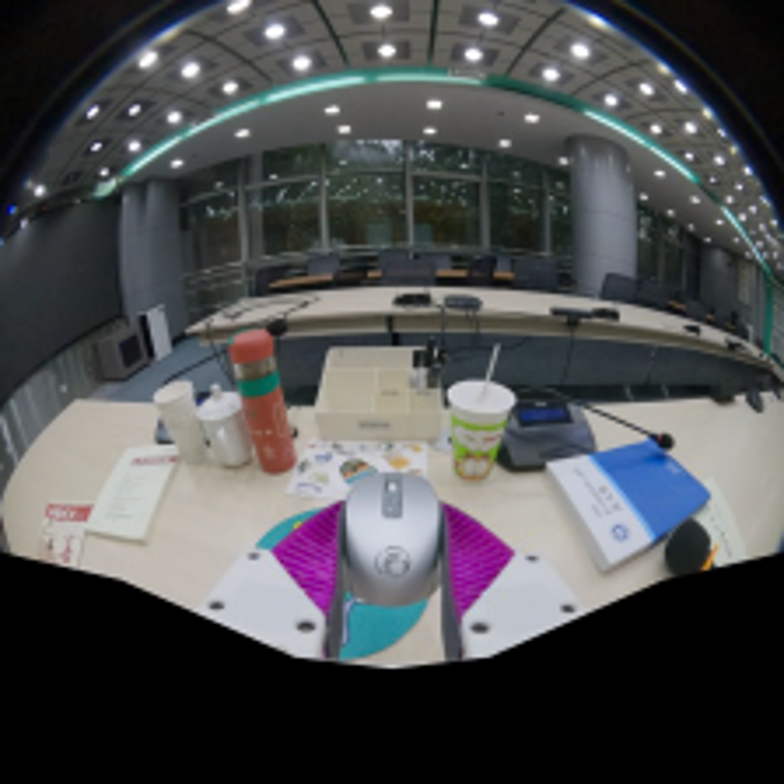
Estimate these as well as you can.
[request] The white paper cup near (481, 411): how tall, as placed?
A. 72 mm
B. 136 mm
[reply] B. 136 mm
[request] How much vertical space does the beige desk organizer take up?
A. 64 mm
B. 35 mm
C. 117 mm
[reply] C. 117 mm
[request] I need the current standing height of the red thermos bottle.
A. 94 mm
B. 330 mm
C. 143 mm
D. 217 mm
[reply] D. 217 mm
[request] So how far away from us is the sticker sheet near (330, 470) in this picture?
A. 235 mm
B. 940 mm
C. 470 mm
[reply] C. 470 mm
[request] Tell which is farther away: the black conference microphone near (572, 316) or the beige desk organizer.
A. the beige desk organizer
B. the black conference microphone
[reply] B. the black conference microphone
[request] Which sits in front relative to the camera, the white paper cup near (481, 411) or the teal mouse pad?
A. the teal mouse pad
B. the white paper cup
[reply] A. the teal mouse pad
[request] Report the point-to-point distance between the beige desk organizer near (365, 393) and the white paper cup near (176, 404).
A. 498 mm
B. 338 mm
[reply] B. 338 mm
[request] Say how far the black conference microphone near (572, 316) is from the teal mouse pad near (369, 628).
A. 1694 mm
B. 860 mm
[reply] A. 1694 mm
